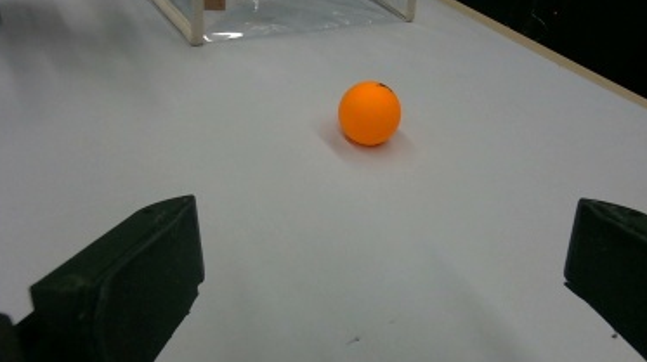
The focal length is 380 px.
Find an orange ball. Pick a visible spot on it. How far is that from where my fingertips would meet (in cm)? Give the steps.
Where the fingertips would meet: pixel (381, 208), depth ≈ 11.2 cm
Orange ball: pixel (368, 104), depth ≈ 22.7 cm
Forward = object depth - fingertip depth = 22.7 - 11.2 = 11.5 cm
Right of the fingertips ≈ 0.1 cm
Down from the fingertips ≈ -5.6 cm
Distance = sqrt(forward^2 + right^2 + down^2) = sqrt(11.5^2 + 0.1^2 + (-5.6)^2) = 12.8 cm
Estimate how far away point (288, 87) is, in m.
0.287
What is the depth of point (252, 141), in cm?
23.5
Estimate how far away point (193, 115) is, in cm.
24.4
